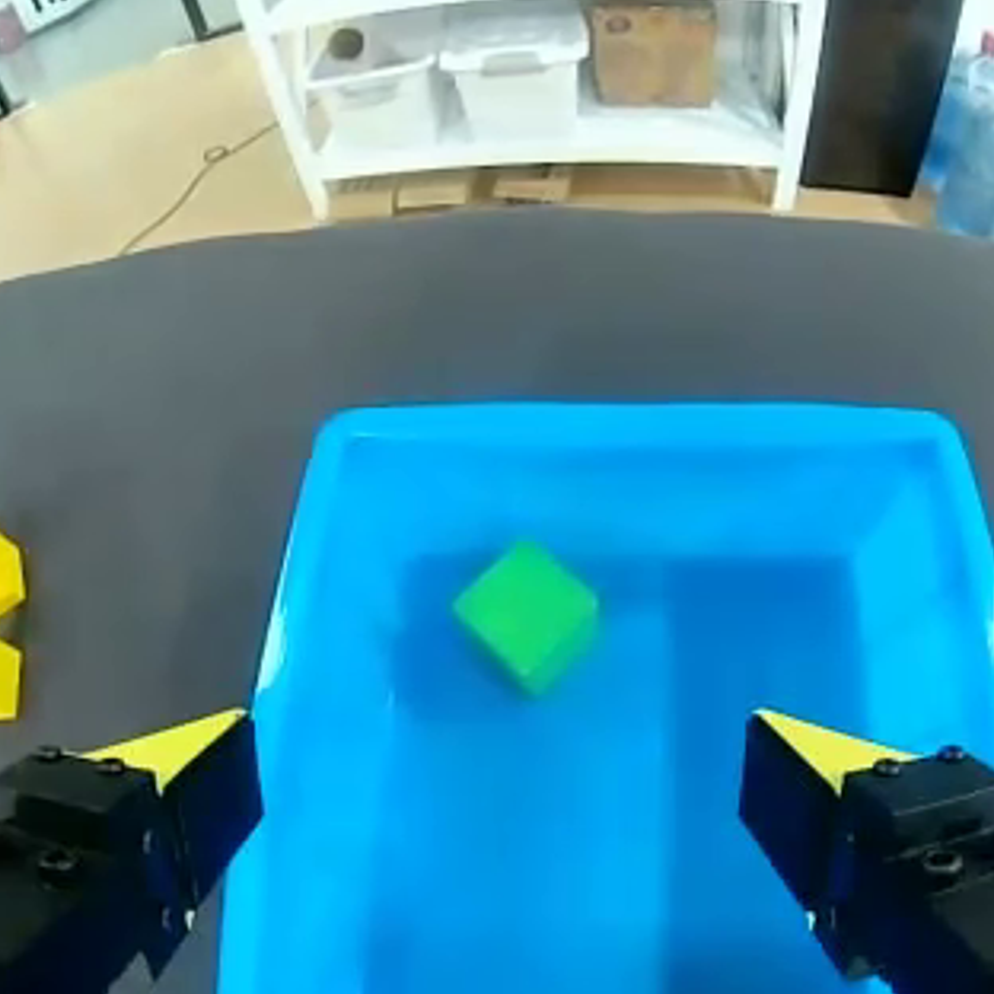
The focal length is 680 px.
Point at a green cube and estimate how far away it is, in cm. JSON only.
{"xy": [527, 606], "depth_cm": 18.1}
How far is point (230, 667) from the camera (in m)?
0.214
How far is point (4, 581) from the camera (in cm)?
22.4
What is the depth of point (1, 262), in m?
1.688
